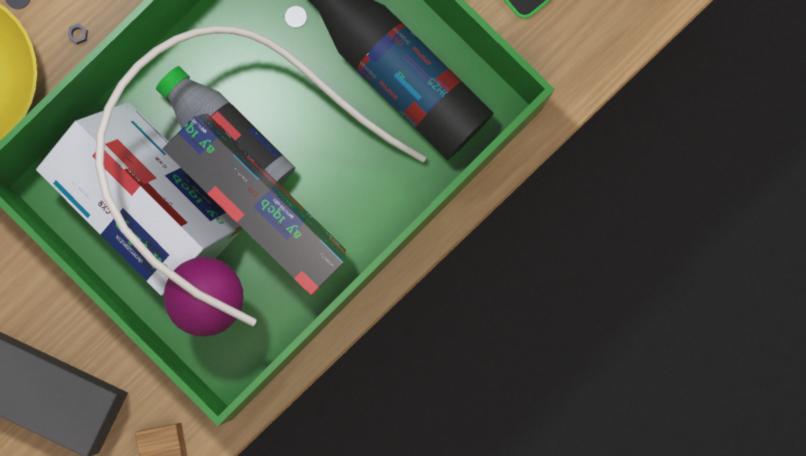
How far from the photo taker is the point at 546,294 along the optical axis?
6.891ft

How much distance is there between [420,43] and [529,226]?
2.299ft

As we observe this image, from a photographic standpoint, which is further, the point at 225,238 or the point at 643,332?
the point at 643,332

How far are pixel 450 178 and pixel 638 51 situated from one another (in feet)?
0.686

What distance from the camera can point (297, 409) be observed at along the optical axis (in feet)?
6.853

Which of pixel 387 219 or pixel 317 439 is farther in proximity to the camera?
pixel 317 439

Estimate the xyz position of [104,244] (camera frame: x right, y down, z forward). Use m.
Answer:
(-0.272, 0.015, 1.472)

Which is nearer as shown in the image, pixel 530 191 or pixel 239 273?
pixel 239 273

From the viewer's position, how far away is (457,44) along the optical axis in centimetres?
148.7

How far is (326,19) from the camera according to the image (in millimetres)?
1447

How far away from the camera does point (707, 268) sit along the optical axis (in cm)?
210.3

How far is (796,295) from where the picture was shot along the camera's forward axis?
210.1 centimetres

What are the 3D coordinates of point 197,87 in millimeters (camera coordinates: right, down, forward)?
(-184, -125, 1445)

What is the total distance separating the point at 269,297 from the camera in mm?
1469

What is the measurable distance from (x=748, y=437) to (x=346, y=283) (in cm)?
82.3

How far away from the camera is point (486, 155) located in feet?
4.467

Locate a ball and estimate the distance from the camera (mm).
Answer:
(197, 310), 1323 mm

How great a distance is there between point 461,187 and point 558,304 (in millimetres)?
699
